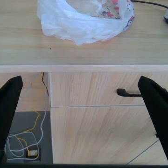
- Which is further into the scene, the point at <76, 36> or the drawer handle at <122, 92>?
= drawer handle at <122, 92>
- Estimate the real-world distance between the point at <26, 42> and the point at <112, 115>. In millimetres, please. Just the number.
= 308
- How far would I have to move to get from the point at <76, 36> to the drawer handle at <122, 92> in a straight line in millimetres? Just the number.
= 174
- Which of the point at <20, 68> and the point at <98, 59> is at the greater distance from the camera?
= point at <98, 59>
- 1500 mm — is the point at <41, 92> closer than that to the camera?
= yes
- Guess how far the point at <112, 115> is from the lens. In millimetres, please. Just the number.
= 458
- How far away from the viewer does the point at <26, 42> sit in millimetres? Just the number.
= 331
